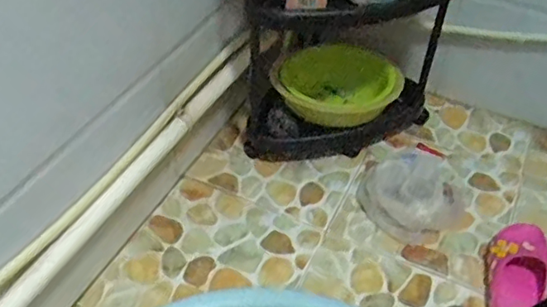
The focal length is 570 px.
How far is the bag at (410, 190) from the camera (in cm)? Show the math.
Endpoints: (369, 219), (450, 165)
True span ≈ 17.8 cm
Apparent span = sqrt((450 - 369)^2 + (219 - 165)^2) = 97 px
Depth = focal length * true span / apparent span = 570 * 17.8 / 97 = 104.6 cm
